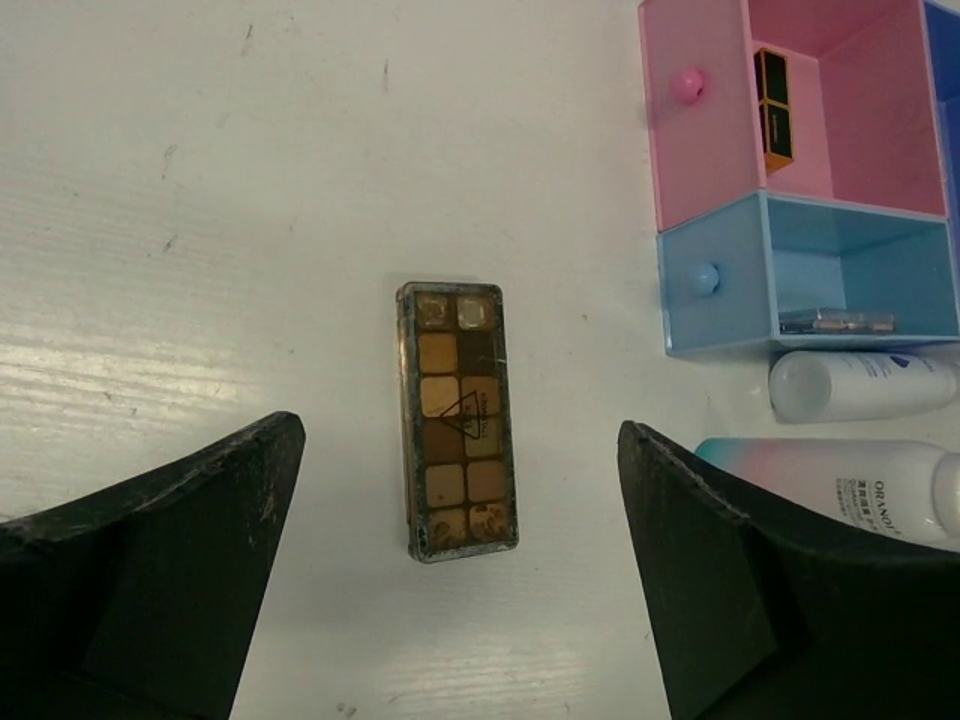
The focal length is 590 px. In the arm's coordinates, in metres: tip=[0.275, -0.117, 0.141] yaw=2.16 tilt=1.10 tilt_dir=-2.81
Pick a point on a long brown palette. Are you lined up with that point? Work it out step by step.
Long brown palette: pixel (458, 441)
Going straight down, the gripper lands at: (340, 442)
Error right in the image: about 0.055 m
Error up in the image: about 0.001 m
Image right, in the arm's axes = (cos(yaw), sin(yaw)) = (cos(2.16), sin(2.16)) = (-0.556, 0.831)
Image up, in the arm's axes = (-sin(yaw), cos(yaw)) = (-0.831, -0.556)
Move = error right * image right + error up * image up = 0.055 * (-0.556, 0.831) + 0.001 * (-0.831, -0.556) = (-0.031, 0.045) m
New position = tip + move = (0.275, -0.117) + (-0.031, 0.045) = (0.244, -0.072) m
Distance to move = sqrt((-0.031)^2 + 0.045^2) = 0.055 m
Lined up (within 0.02 m)? 0.055 >= 0.02, so no
